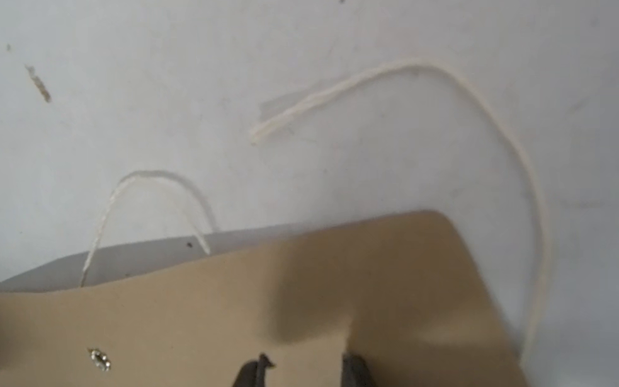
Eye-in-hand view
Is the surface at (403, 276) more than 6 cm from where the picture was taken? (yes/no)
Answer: yes
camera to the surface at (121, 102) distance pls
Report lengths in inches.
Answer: 4.0 in
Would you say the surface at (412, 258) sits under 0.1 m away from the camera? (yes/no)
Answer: yes
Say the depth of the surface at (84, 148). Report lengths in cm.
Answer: 11.3 cm
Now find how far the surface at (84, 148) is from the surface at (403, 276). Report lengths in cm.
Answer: 8.8 cm
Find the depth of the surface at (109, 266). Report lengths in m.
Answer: 0.126 m
